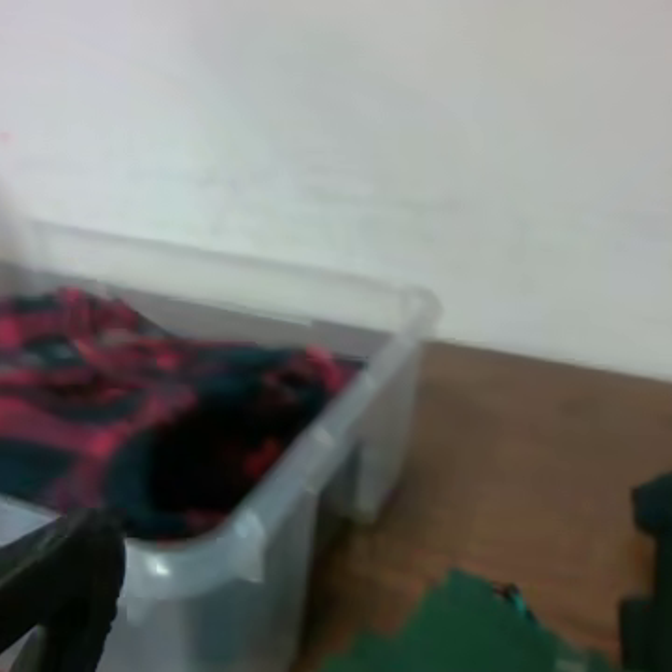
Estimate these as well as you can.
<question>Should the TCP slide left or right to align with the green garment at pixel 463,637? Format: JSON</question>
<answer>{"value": "right"}</answer>
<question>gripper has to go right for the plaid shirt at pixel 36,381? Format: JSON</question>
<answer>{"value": false}</answer>
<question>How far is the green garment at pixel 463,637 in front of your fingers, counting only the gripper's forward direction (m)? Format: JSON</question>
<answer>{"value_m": 0.105}</answer>
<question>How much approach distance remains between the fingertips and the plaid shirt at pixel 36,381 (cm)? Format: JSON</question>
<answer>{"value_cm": 20.0}</answer>
